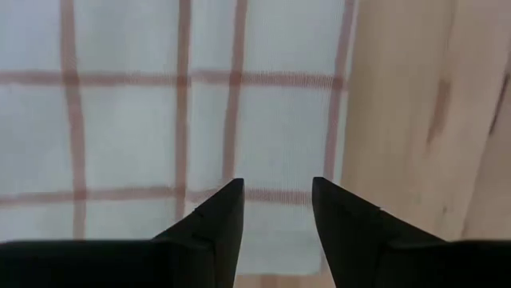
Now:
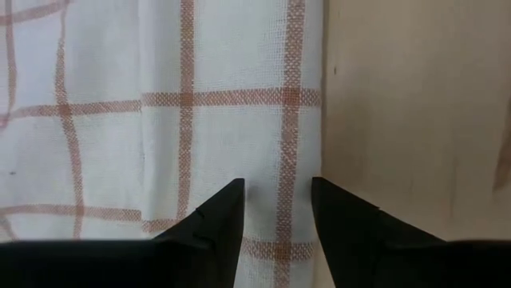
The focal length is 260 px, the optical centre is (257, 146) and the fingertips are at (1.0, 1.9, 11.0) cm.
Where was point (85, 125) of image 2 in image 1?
[98, 98]
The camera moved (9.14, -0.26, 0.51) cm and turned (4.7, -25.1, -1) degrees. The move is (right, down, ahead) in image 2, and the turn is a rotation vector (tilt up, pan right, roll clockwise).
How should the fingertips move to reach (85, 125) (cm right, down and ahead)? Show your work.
Same point in image 1: (98, 98)
Lens distortion: small
Without the rotation = (98, 98) rotated by (-4.7, 25.1, 1) degrees = (230, 124)
Parallax in x = 230 − 85 = 145 px
Pixels from centre = 230 − 257 = -27 px
Depth = (focal length × move right − pixels from centre × move ahead) / parallax = (260 × 9.14 − (-27) × 0.51) / 145 = (2376.4 − (-13.77)) / 145 = 2390.17 / 145 = 16.5 cm
Right of the camera ≈ -11.1 cm
Down from the camera ≈ -1.4 cm
Offset = (right, down, depth) − fingertips = (-11.1, -1.4, 16.5) − (1.0, 1.9, 11.0) = (-12.1, -3.3, 5.5) cm
Between the fingers? no
